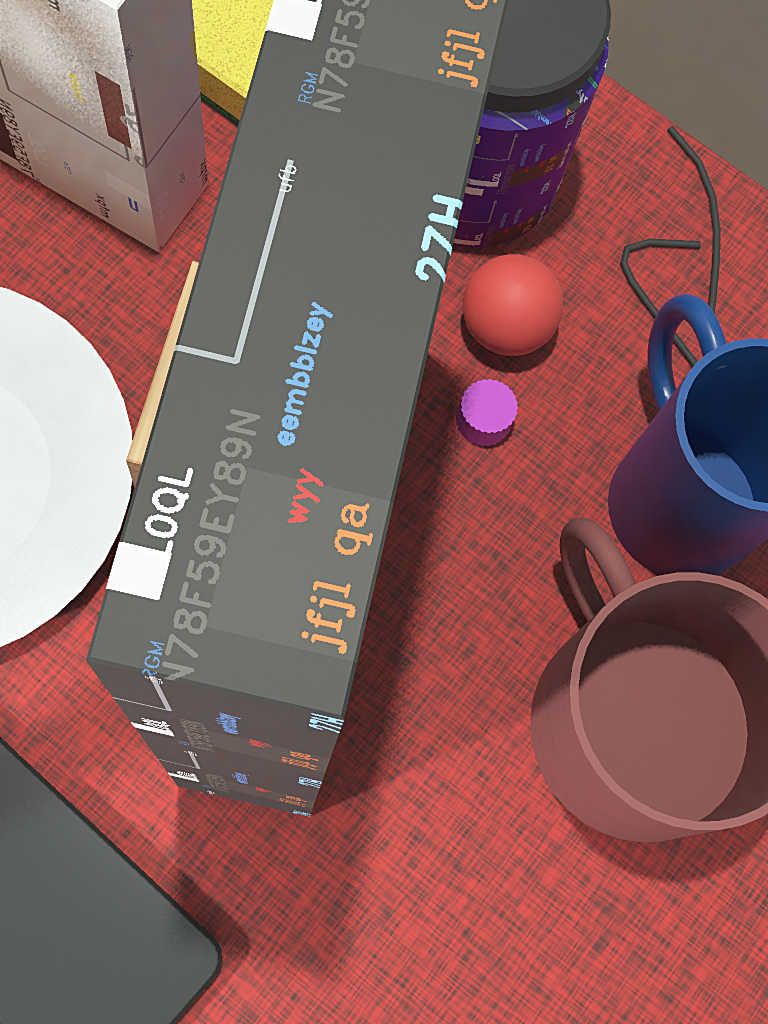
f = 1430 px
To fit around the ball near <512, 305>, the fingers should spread 4 cm.
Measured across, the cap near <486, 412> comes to 2 cm.
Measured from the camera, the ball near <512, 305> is 59 cm away.
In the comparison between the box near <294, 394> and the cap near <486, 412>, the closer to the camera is the box.
